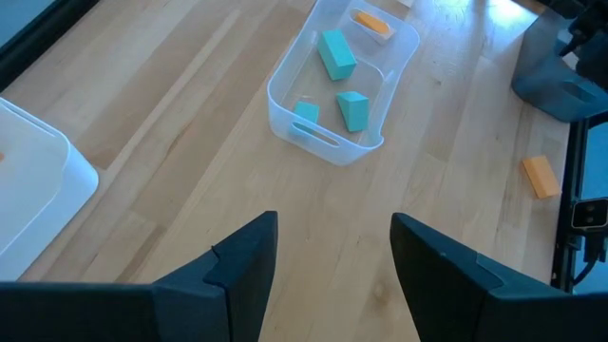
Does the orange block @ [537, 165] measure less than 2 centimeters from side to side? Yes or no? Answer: No
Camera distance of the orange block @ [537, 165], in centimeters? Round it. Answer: 45 centimeters
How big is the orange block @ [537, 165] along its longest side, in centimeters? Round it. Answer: 6 centimeters
